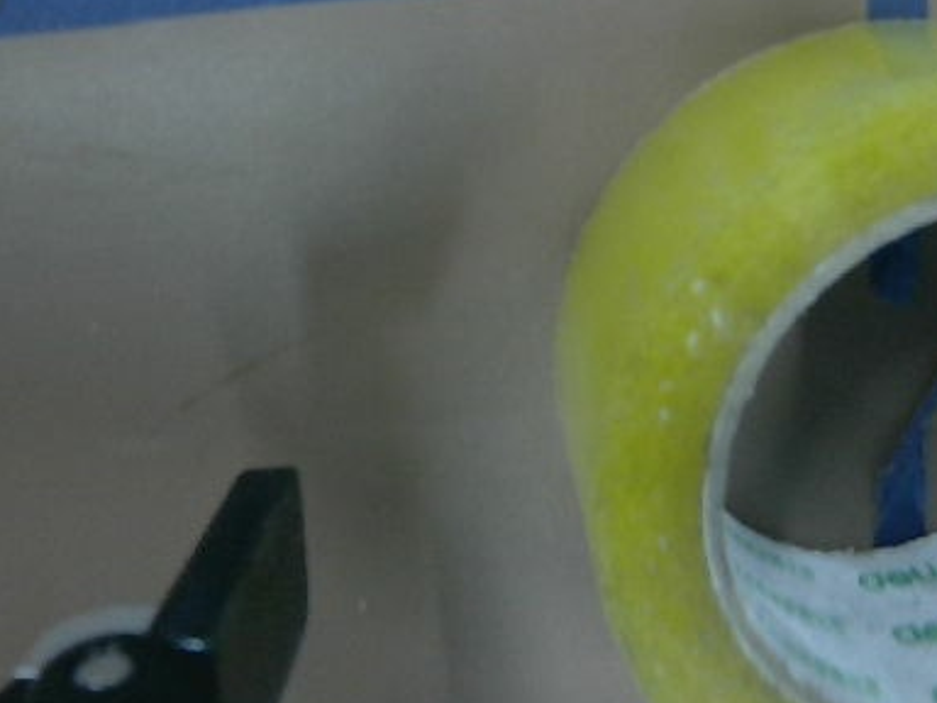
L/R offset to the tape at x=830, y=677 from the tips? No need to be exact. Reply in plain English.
The off-center distance of the tape at x=830, y=677 from the gripper centerline is 3 cm to the right.
